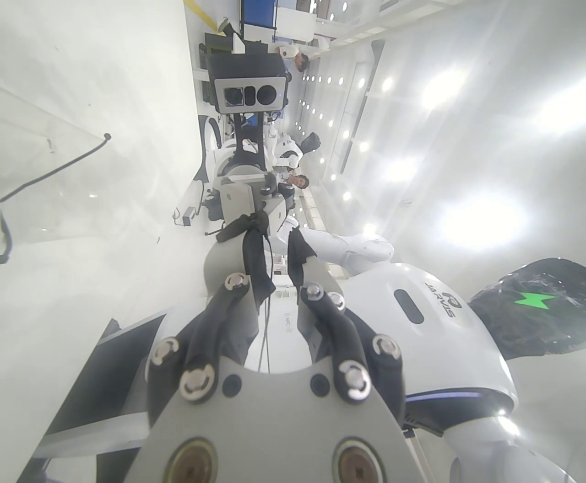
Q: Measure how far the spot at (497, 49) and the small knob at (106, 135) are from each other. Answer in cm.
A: About 513 centimeters
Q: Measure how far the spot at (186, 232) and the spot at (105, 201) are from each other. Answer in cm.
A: About 229 centimeters
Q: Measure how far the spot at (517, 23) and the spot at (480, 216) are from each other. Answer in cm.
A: About 265 centimeters
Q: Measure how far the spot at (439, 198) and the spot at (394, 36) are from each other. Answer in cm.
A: About 363 centimeters
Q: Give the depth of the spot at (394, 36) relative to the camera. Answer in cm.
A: About 433 centimeters
